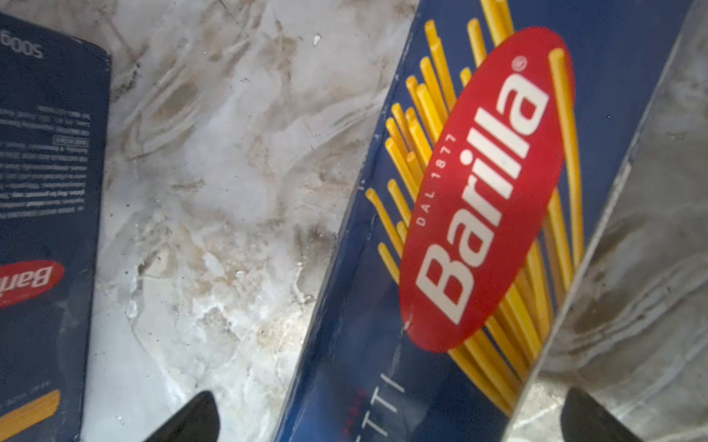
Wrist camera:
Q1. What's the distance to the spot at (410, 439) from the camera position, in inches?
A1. ~3.8 inches

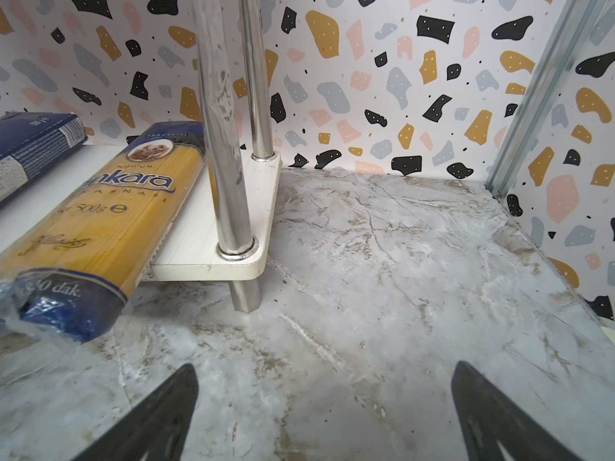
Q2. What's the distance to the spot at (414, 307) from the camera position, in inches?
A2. ~9.4 inches

